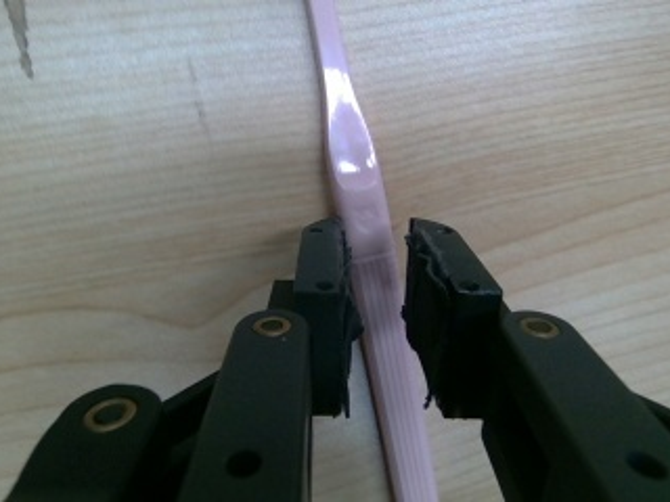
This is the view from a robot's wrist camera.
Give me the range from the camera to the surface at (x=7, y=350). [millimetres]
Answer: 109 mm
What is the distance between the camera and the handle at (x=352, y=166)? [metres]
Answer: 0.111 m
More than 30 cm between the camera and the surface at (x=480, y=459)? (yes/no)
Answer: no
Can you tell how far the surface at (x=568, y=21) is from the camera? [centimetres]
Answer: 11.5 cm
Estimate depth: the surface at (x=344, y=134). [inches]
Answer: 4.3 in
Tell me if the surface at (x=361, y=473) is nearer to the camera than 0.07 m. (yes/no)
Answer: no
